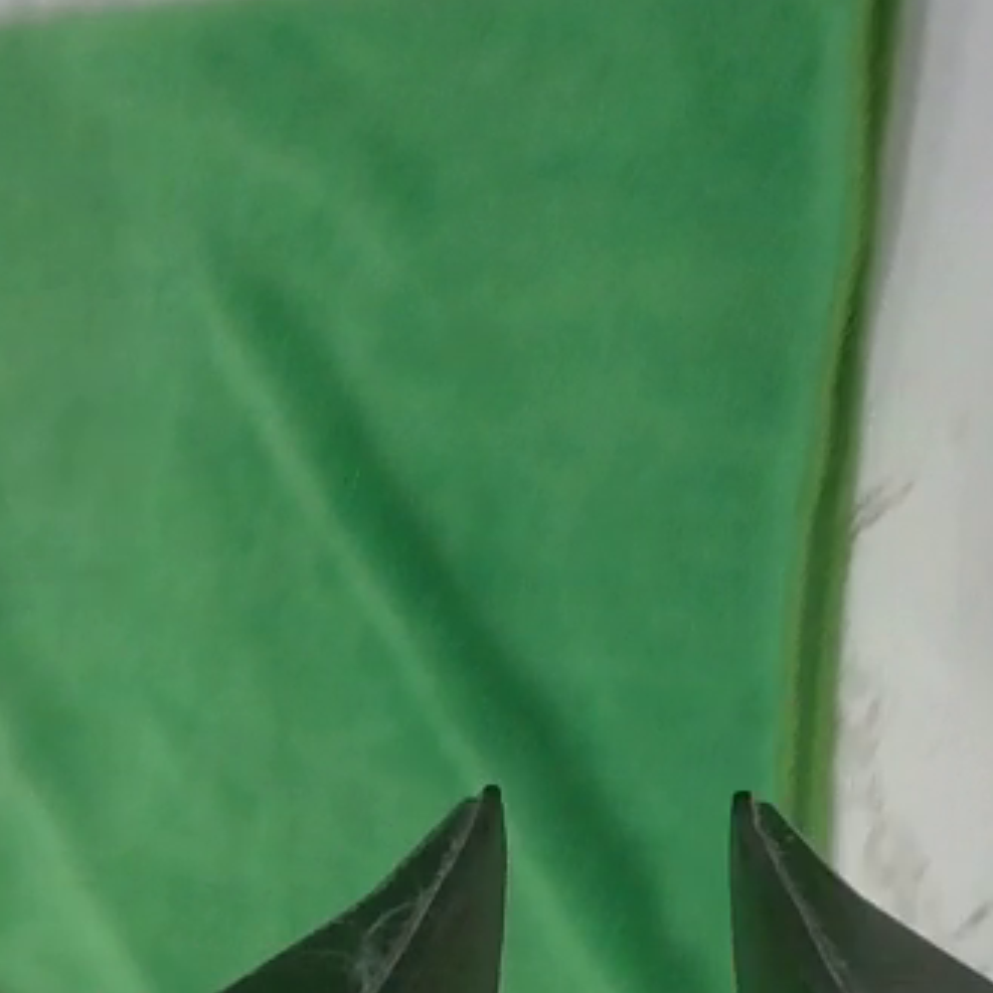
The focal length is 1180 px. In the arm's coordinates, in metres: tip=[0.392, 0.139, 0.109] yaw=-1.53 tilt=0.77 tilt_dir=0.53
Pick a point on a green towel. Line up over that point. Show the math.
Green towel: pixel (342, 369)
Where the gripper would land: (814, 675)
Offset right in the image ≈ -0.110 m
Offset up in the image ≈ 0.062 m
Image right, in the arm's axes = (cos(yaw), sin(yaw)) = (cos(-1.53), sin(-1.53)) = (0.041, -0.999)
Image up, in the arm's axes = (-sin(yaw), cos(yaw)) = (0.999, 0.041)
Move = offset right × image right + offset up × image up = -0.110 × (0.041, -0.999) + 0.062 × (0.999, 0.041) = (0.057, 0.112) m
Target = tip + move = (0.392, 0.139) + (0.057, 0.112) = (0.449, 0.251) m
Distance to move = √(0.057² + 0.112²) = 0.126 m
Lined up to begin with (within 0.02 m)? 0.126 ≥ 0.02, so no
